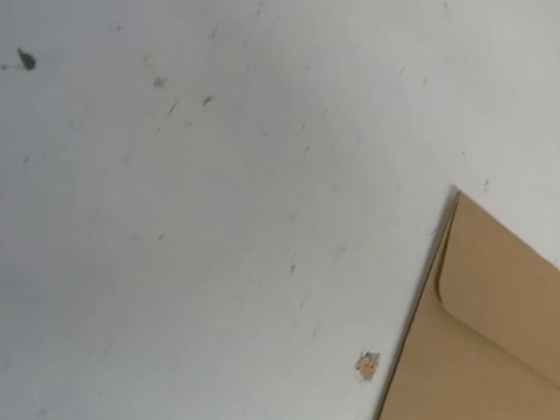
How far away from the viewer does the spot at pixel <218, 166> sit? [metres]
0.183
Which is at a greater distance from the camera, the spot at pixel <452, 56> or the spot at pixel <84, 280>?
spot at pixel <452, 56>
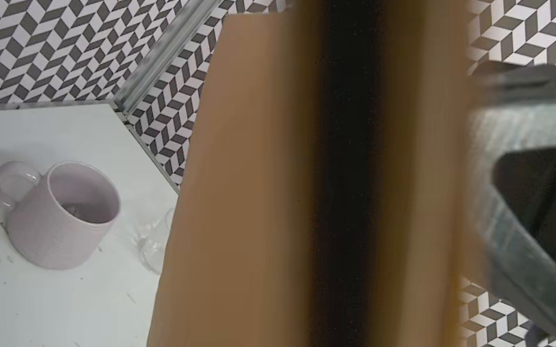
How far away from the viewer does the spot at pixel <65, 50> sit? [metres]
0.608
Which is at a greater distance from the camera, the spot at pixel <18, 206> or the spot at pixel <68, 72>?
spot at pixel <68, 72>
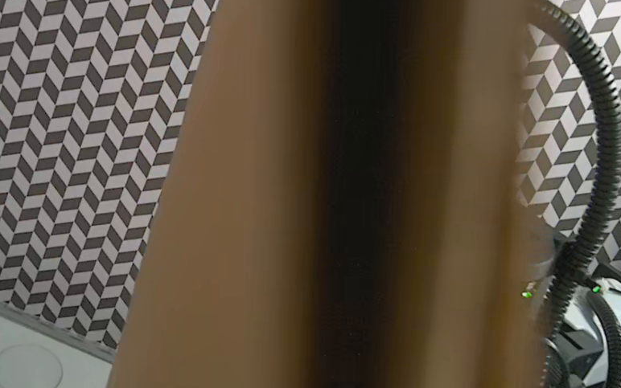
How far away from the viewer does the spot at pixel <572, 125> sit? [metres]
0.737
